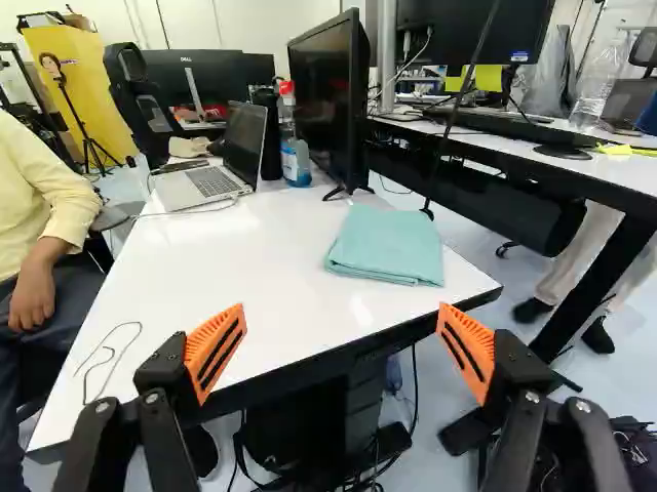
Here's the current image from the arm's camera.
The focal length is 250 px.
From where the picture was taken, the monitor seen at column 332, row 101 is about 56.6 cm away.
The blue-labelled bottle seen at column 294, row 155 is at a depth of 68.7 cm.
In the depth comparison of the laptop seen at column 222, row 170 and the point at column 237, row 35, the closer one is the laptop seen at column 222, row 170.
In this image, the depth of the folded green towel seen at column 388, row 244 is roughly 45.3 cm.
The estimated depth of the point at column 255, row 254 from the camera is 44.9 cm.
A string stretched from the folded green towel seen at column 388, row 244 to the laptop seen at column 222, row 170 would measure 67.1 cm.
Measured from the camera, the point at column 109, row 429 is 9.4 cm away.
